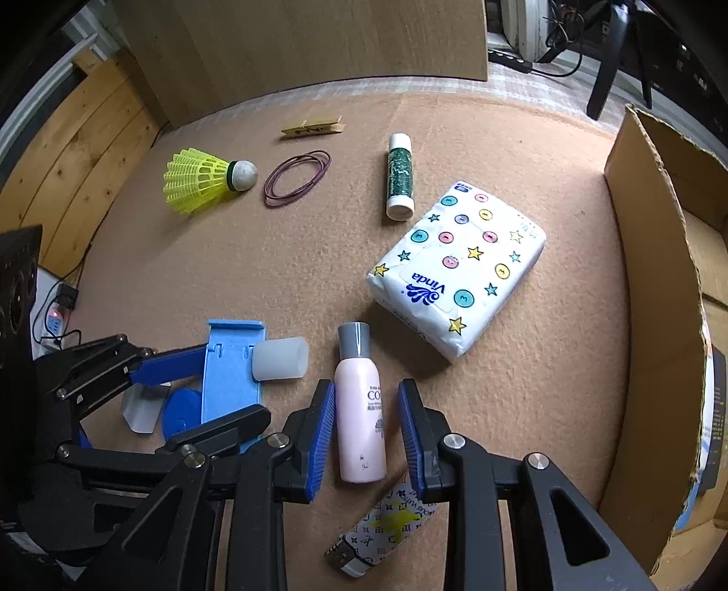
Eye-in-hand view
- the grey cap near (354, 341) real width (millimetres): 14
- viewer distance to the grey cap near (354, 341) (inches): 4.9
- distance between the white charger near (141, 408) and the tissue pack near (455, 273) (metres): 0.221
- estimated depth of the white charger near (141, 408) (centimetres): 14.8
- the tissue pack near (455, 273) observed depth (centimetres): 10.9
